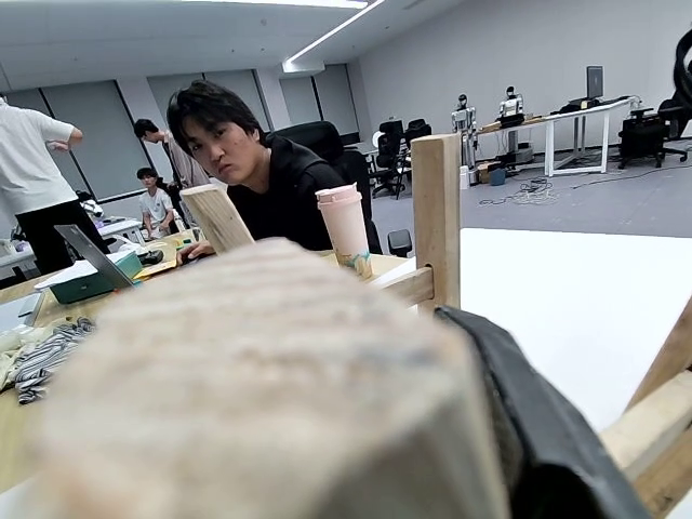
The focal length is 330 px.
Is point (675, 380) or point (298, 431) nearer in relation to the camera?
point (298, 431)

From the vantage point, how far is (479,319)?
8.1 centimetres

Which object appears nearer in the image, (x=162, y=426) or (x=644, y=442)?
(x=162, y=426)

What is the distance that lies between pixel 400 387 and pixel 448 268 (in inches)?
5.28

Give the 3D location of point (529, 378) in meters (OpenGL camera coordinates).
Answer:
(0.032, -0.018, -0.060)

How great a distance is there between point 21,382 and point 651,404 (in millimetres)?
678

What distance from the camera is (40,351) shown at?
52.4 centimetres

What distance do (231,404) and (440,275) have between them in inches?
5.60

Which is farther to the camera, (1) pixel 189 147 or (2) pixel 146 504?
(1) pixel 189 147

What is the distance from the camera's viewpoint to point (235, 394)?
50mm

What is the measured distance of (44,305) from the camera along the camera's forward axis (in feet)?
2.72

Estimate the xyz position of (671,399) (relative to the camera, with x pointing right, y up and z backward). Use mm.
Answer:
(93, -34, -95)

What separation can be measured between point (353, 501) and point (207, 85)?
37.46 inches

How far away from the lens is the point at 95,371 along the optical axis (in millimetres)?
55

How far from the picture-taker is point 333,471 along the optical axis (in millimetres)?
41

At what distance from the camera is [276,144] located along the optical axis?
85.6 cm

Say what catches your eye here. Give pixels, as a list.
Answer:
- paper cup (346, 227)

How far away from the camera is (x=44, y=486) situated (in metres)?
0.04
